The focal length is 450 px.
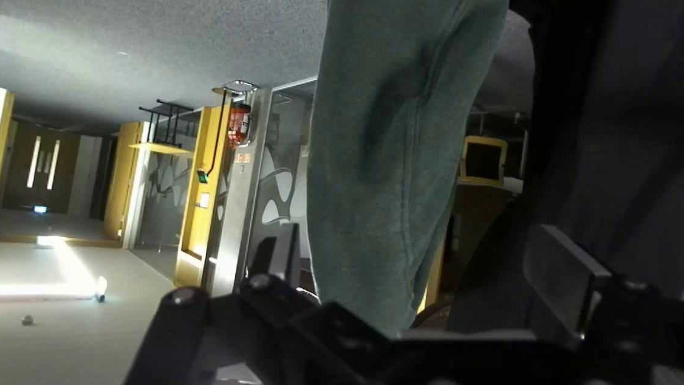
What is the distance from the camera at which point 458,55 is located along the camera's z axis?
23.1 cm

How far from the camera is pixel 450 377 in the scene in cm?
7.9

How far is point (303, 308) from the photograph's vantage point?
0.104 metres

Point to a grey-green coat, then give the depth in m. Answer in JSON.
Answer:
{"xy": [386, 151], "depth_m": 0.224}

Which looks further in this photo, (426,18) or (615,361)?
(426,18)

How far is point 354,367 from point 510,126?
197.42 inches

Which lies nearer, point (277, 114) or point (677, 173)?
point (677, 173)

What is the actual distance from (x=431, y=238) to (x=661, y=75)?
18.4 cm

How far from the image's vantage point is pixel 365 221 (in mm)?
231

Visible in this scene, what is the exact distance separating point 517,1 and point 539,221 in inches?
6.35

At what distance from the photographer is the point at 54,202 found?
7.026 metres

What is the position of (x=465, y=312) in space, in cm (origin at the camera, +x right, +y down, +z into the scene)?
(9.8, 9.5, 34.9)

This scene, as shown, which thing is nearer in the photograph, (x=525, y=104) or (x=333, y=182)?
(x=333, y=182)

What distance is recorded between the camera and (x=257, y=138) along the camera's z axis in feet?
16.375

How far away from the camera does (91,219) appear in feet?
23.961

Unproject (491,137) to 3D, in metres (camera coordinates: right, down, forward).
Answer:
(1.609, -0.598, 4.753)

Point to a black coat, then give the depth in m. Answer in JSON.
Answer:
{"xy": [623, 121], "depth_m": 0.292}

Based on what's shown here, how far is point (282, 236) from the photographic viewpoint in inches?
5.57

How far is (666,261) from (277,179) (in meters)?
4.821
